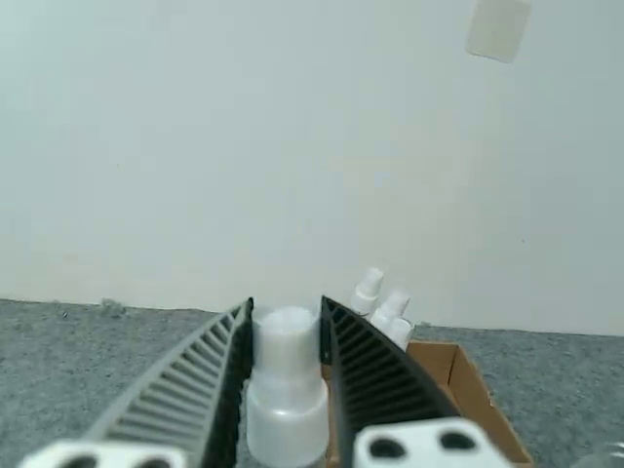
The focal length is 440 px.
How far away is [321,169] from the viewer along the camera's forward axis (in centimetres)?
52.3

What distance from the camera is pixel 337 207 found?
54.1 centimetres

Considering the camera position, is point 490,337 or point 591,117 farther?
point 490,337

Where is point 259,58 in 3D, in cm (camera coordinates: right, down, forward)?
(-5.5, -19.3, 47.7)

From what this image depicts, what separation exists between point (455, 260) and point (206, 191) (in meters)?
0.33

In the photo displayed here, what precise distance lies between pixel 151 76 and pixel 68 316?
311 millimetres

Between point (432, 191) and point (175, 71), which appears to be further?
point (432, 191)

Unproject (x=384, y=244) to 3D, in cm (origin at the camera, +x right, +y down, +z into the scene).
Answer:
(9.5, 1.0, 56.2)

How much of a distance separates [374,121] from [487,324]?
1.056 feet

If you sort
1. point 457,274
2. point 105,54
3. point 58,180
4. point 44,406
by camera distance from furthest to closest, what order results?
1. point 457,274
2. point 58,180
3. point 105,54
4. point 44,406

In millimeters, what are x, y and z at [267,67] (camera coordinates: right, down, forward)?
(-46, -184, 481)

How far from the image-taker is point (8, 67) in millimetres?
476

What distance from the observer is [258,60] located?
47.8 centimetres

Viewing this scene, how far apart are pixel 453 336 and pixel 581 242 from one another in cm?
20.2

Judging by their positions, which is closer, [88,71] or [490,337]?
[88,71]

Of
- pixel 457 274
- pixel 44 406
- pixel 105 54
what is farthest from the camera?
pixel 457 274

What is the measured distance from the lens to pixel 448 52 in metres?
0.48

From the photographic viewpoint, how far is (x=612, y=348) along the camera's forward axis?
59.6cm

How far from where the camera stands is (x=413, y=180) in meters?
0.53

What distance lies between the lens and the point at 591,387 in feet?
1.68

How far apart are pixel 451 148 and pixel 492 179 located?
66 mm

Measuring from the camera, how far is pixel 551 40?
47.6cm

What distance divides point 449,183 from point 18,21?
1.670 ft
